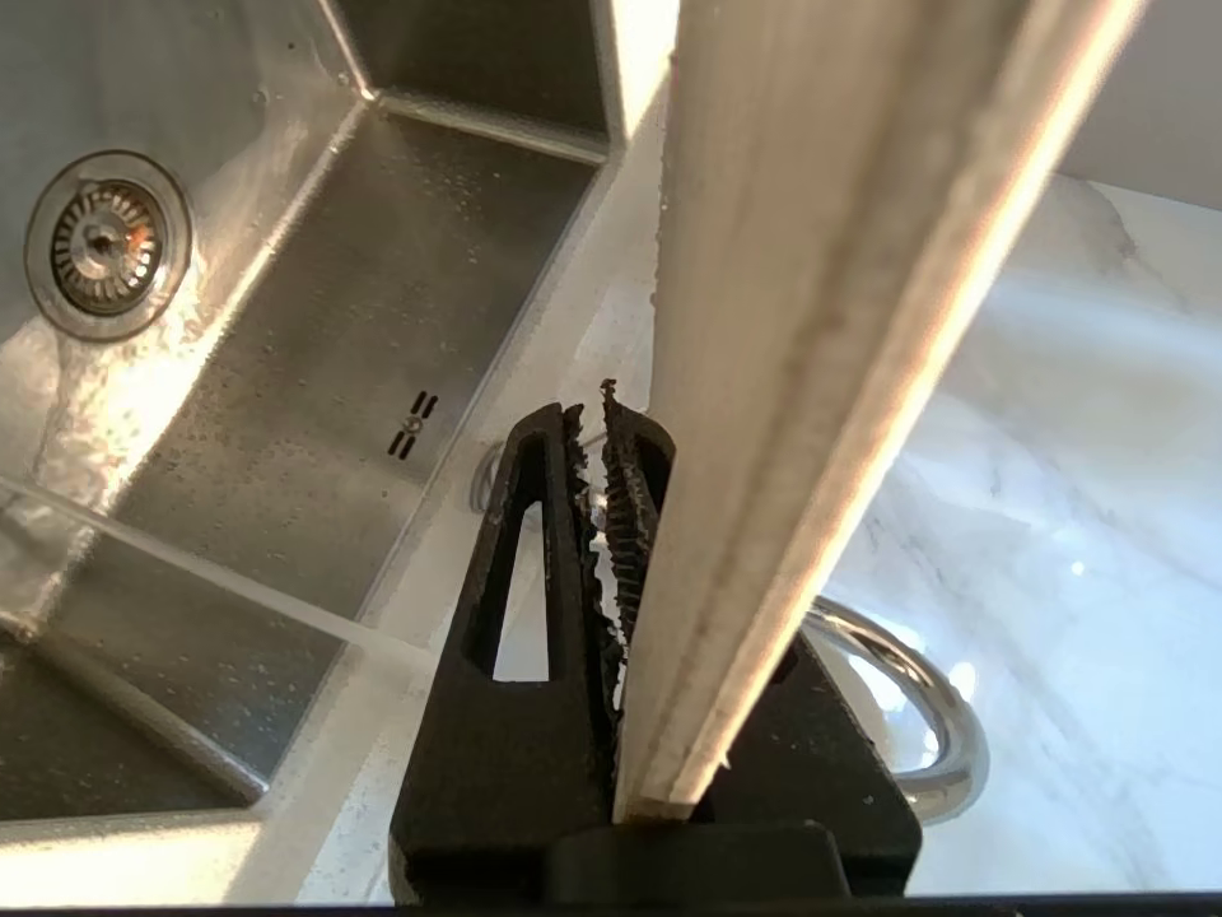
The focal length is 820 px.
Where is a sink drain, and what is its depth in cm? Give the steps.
Pixel: (111, 233)
Edges: (108, 152), (108, 339)
Size in the image = 339 - 152 = 187 px
Physical size ≈ 11.1 cm
Distance = focal length · physical size / size in the image = 820 · 11.1 / 187 = 48.7 cm
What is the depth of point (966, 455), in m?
0.581
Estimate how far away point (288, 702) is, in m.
0.503
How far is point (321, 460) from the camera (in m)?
0.552
